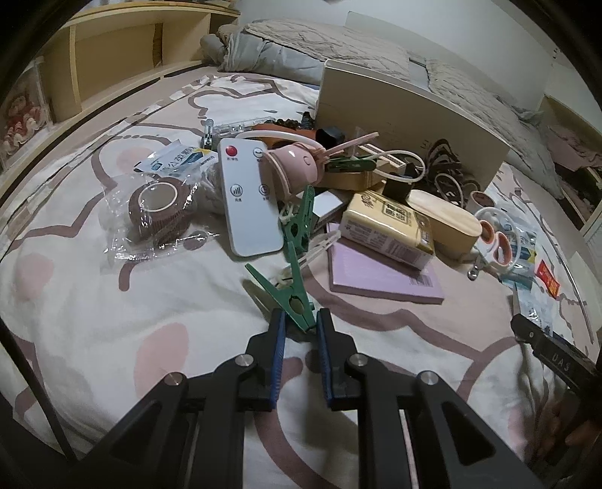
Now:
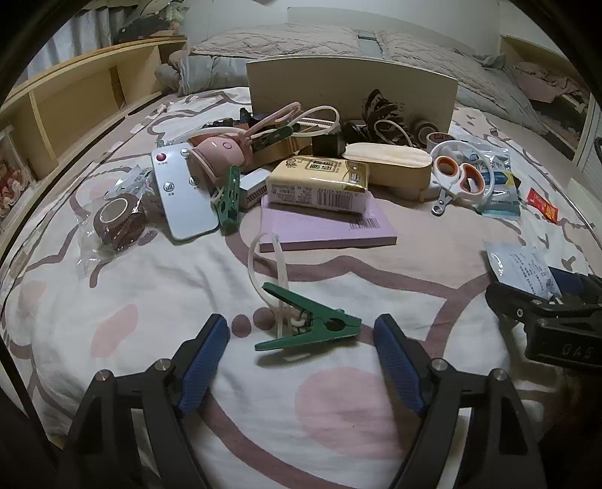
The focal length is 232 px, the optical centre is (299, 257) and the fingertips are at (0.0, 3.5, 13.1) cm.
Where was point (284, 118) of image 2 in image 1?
[365, 147]
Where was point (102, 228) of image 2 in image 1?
[141, 217]
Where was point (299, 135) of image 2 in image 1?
[378, 173]
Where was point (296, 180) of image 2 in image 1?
[376, 225]
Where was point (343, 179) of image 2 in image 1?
[416, 236]
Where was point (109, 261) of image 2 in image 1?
[145, 260]
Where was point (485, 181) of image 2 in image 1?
[512, 253]
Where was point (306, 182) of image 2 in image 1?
[384, 230]
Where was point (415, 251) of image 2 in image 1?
[456, 314]
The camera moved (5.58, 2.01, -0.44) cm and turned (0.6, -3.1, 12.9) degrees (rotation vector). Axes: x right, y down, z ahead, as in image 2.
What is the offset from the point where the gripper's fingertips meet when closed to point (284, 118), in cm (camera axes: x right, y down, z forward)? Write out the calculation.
Match in image 1: (365, 147)
Lens distortion: too large to triangulate
Depth by eye ≈ 18.4 cm
Right of the camera ≈ -1.4 cm
Down from the camera ≈ -12.8 cm
Offset = (right, down, depth) - fingertips = (-1.4, -12.8, 18.4) - (0.0, 3.5, 13.1) = (-1.4, -16.3, 5.3) cm
Between the fingers? no
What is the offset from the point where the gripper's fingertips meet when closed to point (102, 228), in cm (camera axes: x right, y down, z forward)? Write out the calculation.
Match in image 1: (141, 217)
Lens distortion: too large to triangulate
Depth by eye ≈ 12.7 cm
Right of the camera ≈ -14.9 cm
Down from the camera ≈ -2.2 cm
Offset = (right, down, depth) - fingertips = (-14.9, -2.2, 12.7) - (0.0, 3.5, 13.1) = (-14.9, -5.7, -0.4) cm
Between the fingers? no
